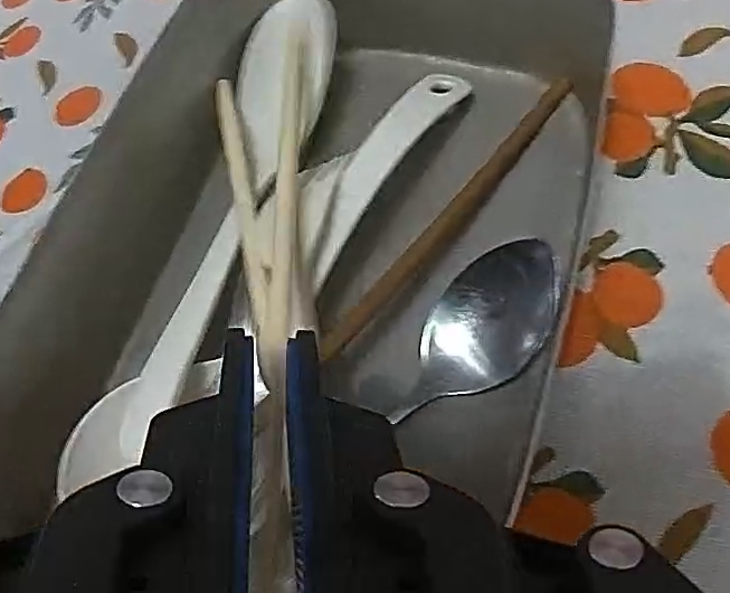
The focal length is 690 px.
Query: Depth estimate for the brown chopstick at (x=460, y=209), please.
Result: The depth is 7.6 in.
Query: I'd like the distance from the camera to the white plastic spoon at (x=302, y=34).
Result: The white plastic spoon at (x=302, y=34) sits about 8.2 in away.
